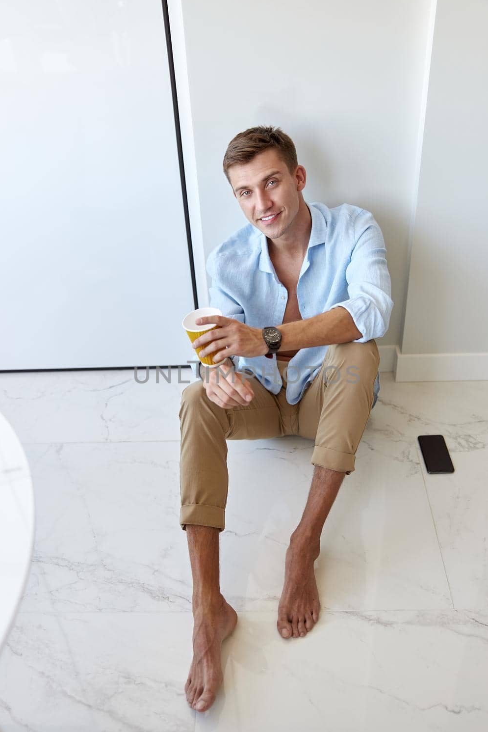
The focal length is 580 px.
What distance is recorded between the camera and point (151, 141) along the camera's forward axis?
1830mm

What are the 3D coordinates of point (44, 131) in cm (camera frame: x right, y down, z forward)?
(-62, -73, 182)

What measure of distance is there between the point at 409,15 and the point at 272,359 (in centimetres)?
98

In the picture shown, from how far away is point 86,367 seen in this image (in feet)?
7.59

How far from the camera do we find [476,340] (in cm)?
201

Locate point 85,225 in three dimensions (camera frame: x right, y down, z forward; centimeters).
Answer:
(-54, -48, 199)

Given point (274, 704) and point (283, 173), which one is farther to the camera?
point (283, 173)

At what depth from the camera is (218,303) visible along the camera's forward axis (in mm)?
1678

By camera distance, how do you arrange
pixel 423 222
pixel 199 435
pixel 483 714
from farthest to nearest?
pixel 423 222 > pixel 199 435 > pixel 483 714

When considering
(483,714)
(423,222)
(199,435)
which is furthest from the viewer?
(423,222)

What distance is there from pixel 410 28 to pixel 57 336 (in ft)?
5.10

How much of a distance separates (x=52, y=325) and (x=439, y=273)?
141 cm

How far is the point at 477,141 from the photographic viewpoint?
168cm

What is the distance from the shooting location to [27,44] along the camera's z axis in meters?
1.68

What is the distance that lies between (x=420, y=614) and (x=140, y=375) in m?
1.36

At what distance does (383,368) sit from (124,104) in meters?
1.24

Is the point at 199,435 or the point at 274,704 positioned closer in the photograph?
the point at 274,704

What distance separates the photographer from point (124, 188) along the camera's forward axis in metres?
1.91

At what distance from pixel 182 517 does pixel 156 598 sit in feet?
0.73

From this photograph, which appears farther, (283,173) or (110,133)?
(110,133)

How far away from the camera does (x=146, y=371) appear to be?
90.3 inches

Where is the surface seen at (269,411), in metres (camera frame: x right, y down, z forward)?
(0.07, 0.13, 1.66)

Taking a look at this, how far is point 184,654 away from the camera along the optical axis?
50.2 inches
